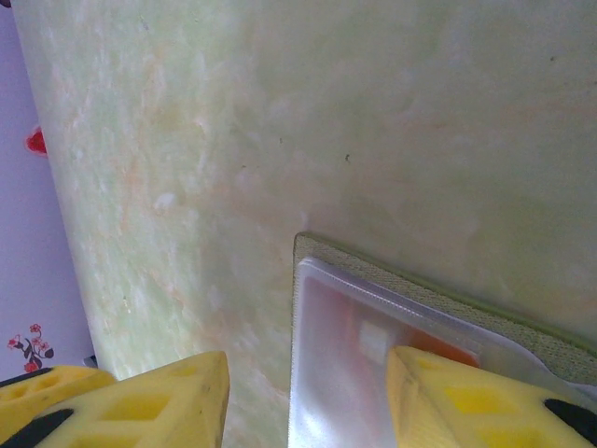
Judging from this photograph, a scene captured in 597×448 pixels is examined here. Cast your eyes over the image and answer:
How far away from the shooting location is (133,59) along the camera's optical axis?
0.623 ft

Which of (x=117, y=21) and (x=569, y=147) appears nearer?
(x=569, y=147)

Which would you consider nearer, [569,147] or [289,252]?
[569,147]

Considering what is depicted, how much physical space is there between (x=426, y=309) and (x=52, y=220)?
0.54 metres

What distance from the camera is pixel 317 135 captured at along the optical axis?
110mm

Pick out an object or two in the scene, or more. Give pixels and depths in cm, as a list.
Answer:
- holder (420, 281): 9.5 cm
- card (347, 358): 11.8 cm

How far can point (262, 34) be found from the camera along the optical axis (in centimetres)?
11.7

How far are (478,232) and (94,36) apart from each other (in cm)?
25.0

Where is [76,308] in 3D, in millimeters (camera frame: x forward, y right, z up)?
(523, -326, -122)

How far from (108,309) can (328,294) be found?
1.040 ft

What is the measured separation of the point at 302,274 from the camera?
126 millimetres

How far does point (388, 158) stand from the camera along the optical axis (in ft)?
0.31

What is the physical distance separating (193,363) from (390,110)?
0.252 feet

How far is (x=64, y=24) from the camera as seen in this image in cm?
25.8

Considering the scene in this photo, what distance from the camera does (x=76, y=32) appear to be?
0.798 feet

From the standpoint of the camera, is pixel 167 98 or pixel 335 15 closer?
pixel 335 15

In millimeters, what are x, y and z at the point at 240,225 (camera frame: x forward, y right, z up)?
(151, -25, 0)

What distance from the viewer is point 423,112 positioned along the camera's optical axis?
8.5 cm
